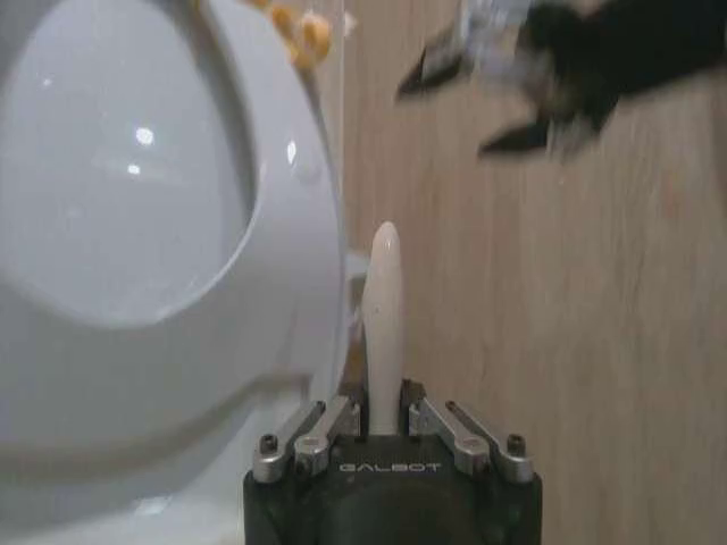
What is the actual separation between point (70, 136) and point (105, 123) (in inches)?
1.09

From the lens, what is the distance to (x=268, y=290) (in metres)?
0.290

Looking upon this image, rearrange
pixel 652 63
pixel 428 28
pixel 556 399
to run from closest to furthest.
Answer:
1. pixel 652 63
2. pixel 556 399
3. pixel 428 28

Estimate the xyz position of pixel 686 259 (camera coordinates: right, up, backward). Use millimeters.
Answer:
(349, 14, -394)

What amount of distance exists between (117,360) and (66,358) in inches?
1.08

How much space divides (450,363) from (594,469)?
0.230 m

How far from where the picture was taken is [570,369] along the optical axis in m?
0.472

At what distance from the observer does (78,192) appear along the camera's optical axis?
0.977ft

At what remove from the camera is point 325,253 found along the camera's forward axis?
0.316 metres

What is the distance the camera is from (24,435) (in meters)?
0.232

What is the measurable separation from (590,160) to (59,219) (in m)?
0.570

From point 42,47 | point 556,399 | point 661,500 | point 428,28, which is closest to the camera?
point 42,47

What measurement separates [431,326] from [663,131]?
1.236 ft

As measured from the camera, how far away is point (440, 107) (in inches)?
26.79

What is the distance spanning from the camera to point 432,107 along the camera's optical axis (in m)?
0.694

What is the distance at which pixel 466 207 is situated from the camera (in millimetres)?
617

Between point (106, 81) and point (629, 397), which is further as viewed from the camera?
point (629, 397)

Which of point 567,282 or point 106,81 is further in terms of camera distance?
point 567,282

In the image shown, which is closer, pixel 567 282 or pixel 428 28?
pixel 567 282

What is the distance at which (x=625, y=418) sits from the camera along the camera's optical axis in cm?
42.3

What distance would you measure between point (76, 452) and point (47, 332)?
2.69 inches

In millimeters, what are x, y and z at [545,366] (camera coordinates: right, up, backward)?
(245, -91, -497)

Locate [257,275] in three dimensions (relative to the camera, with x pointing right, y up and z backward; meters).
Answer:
(-0.084, 0.001, -0.287)
